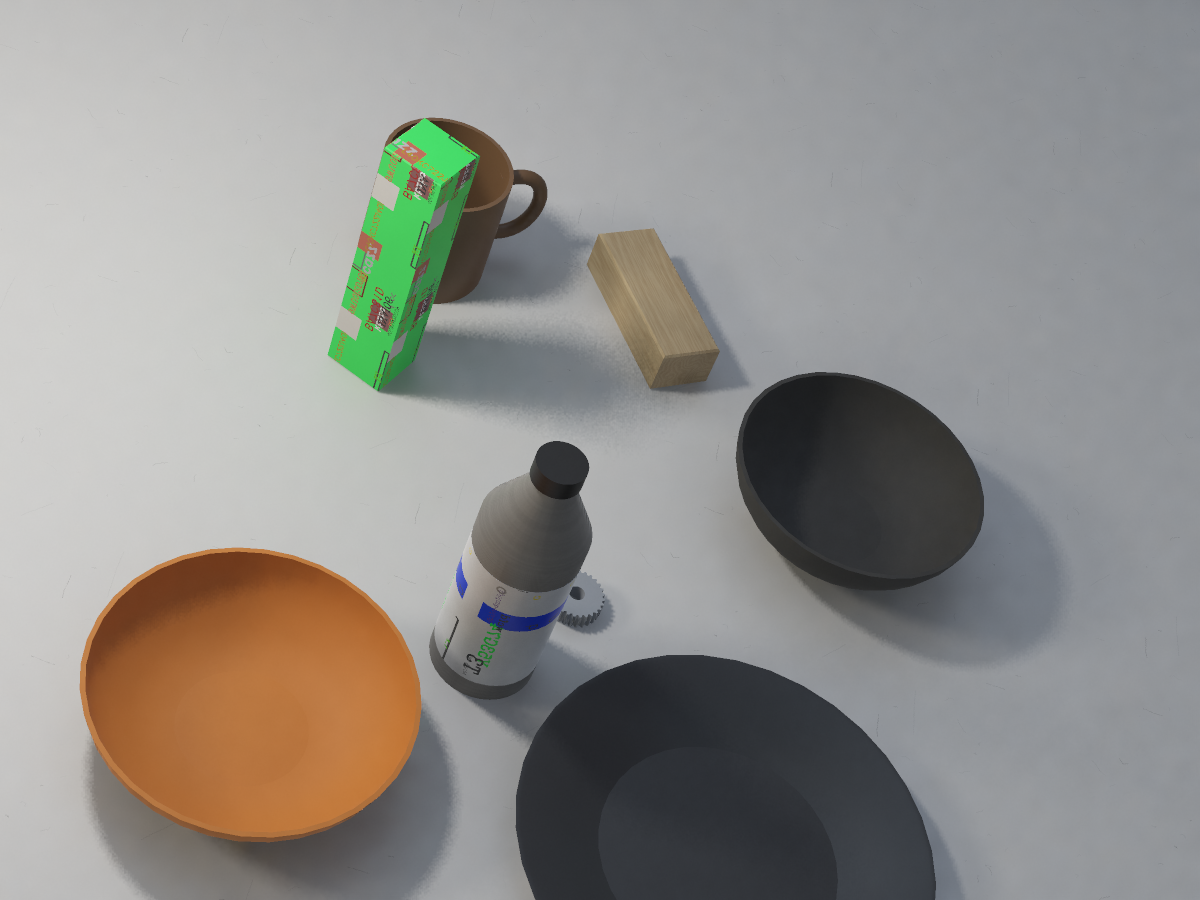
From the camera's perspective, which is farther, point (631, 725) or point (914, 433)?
point (914, 433)

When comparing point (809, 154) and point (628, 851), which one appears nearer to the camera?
point (628, 851)

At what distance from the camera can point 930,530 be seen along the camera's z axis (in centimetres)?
144.4

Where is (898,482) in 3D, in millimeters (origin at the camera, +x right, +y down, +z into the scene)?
(203, 22, 1471)

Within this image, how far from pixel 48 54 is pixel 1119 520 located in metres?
0.823

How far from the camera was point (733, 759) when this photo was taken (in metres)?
1.300

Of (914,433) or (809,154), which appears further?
(809,154)

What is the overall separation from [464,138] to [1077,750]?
1.879ft

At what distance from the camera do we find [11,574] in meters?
1.247

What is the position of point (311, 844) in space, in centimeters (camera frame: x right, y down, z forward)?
(-15.9, 21.7, 119.1)

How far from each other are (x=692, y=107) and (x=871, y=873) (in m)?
0.668

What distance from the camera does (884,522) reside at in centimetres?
145.7

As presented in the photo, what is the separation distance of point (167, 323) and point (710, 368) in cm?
36.7

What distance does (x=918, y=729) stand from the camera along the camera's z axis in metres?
1.359

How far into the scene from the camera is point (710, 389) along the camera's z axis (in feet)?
4.912

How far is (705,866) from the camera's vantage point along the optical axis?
124.7 centimetres

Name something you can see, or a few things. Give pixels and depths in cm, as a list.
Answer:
- bowl [857,482]: 147.2 cm
- bottle [514,577]: 119.3 cm

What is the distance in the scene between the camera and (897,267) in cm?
163.3
